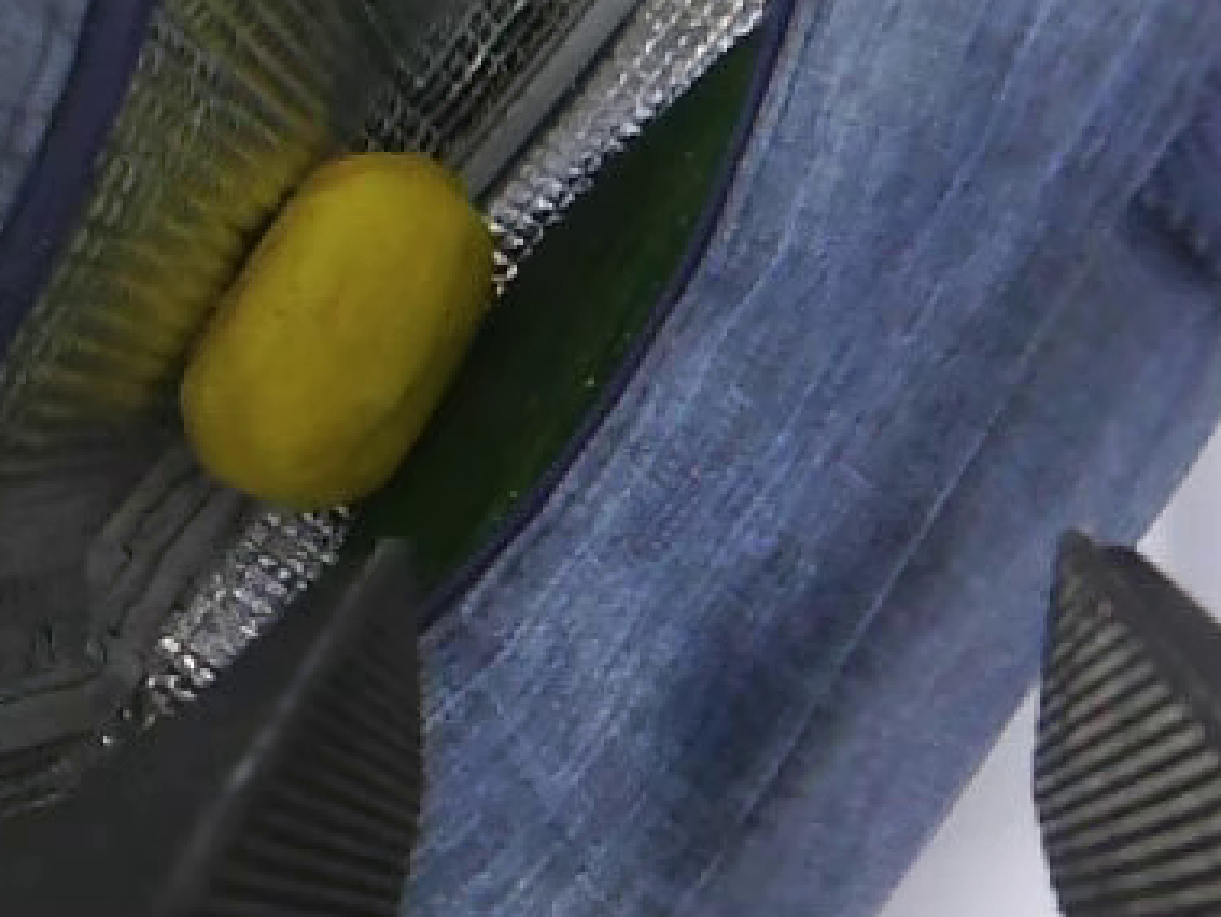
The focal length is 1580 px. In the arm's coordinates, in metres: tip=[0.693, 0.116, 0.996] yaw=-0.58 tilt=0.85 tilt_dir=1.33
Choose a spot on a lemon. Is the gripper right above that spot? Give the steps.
Lemon: at (334, 343)
Going straight down, the gripper lands at: (1080, 806)
Error right in the image ~ -0.100 m
Error up in the image ~ 0.071 m
Image right, in the arm's axes = (cos(yaw), sin(yaw)) = (cos(-0.58), sin(-0.58)) = (0.836, -0.548)
Image up, in the arm's axes = (-sin(yaw), cos(yaw)) = (0.548, 0.836)
Move = error right * image right + error up * image up = -0.100 * (0.836, -0.548) + 0.071 * (0.548, 0.836) = (-0.045, 0.114) m
New position = tip + move = (0.693, 0.116) + (-0.045, 0.114) = (0.648, 0.230) m
Distance to move = sqrt((-0.045)**2 + 0.114**2) = 0.123 m
Lined up (within 0.02 m)? 0.123 >= 0.02, so no
